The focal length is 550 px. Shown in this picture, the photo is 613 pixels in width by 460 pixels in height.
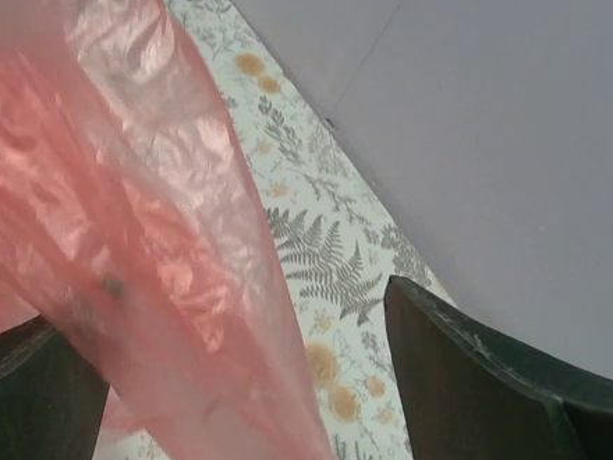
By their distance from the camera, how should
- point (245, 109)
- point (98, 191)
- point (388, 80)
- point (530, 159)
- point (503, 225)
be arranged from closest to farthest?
1. point (98, 191)
2. point (530, 159)
3. point (503, 225)
4. point (388, 80)
5. point (245, 109)

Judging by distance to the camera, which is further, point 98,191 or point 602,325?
point 602,325

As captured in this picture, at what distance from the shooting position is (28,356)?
8.7 cm

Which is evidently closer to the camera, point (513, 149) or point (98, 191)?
point (98, 191)

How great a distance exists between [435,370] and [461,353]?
0.62 inches

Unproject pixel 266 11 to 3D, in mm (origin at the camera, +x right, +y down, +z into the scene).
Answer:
(-52, -281, 698)

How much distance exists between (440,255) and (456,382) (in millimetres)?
526

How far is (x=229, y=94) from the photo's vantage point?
646mm

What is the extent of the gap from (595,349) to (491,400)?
19.63 inches

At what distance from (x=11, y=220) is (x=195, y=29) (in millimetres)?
643

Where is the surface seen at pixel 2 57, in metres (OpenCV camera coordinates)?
(-0.058, -0.033, 0.099)

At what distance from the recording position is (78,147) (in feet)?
0.348

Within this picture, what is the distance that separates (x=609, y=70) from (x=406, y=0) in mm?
200

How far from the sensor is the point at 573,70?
0.454 meters

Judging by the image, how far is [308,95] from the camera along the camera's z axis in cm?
69.1

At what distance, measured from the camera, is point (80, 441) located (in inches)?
4.39

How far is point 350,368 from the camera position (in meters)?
0.514

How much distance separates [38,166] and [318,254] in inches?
18.59

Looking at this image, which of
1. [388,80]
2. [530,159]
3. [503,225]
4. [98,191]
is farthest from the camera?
[388,80]

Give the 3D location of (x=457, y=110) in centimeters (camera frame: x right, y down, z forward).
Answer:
(14.5, -11.5, 54.1)

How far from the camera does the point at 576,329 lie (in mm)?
527

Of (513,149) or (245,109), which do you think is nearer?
(513,149)

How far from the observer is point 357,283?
0.568m
